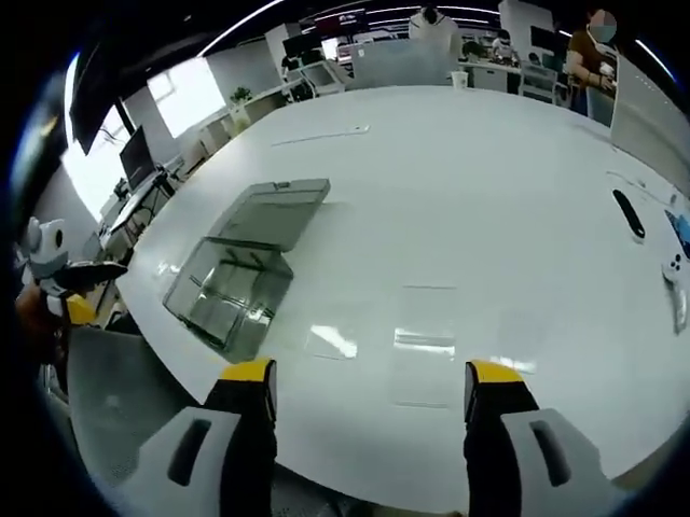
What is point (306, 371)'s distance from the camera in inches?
7.09

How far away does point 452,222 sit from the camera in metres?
0.247

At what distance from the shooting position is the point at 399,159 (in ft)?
1.162

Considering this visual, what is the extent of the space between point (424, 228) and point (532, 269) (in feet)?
0.428

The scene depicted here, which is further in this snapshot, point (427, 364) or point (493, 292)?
point (493, 292)

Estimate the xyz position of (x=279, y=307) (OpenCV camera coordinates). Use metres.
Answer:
(-0.088, 0.049, 0.227)

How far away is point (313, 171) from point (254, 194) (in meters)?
0.118

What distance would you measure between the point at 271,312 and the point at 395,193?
0.714 feet

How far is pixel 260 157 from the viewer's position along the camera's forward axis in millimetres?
525

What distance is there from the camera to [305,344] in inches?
7.73

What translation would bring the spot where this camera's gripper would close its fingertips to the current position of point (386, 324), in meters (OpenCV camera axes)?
(0.009, 0.000, 0.065)

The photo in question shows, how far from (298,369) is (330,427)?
0.060 m

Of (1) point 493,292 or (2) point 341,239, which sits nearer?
(1) point 493,292

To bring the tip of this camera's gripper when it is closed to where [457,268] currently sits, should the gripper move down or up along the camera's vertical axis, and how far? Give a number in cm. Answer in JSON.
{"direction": "up", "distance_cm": 4.9}

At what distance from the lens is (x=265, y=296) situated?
0.665 feet

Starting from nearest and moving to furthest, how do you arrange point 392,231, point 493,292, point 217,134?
point 493,292 < point 392,231 < point 217,134

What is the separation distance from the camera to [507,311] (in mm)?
172

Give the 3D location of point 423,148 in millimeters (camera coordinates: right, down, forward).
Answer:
(110, -208, 368)

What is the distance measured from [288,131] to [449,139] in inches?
19.95

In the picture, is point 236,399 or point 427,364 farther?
point 427,364

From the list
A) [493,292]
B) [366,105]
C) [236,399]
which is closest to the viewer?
[236,399]

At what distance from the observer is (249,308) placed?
18.2 cm

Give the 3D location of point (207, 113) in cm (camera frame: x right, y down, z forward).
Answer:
(-318.4, -304.0, 307.3)

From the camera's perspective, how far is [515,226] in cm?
22.3

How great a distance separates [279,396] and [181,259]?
0.344 meters

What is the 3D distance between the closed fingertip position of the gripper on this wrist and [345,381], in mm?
66

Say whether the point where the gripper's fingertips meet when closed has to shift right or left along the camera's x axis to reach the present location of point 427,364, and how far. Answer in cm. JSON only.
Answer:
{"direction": "right", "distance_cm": 4.0}
